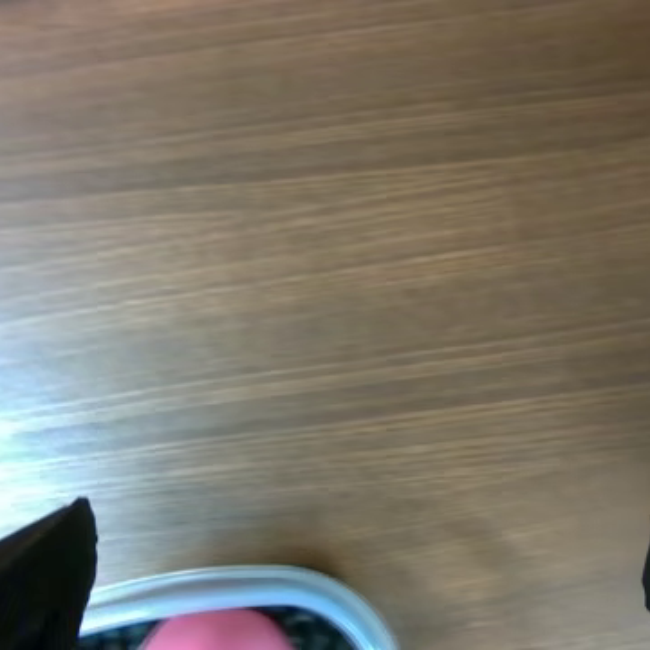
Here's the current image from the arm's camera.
L/R offset from the gripper to the pink scoop at pixel (239, 623) = 5.2 cm left
forward gap from the jaw tips along the approach axis to the pink scoop at pixel (239, 623) = 7.7 cm
EE vertical move in image to aim at the pink scoop at pixel (239, 623) = down
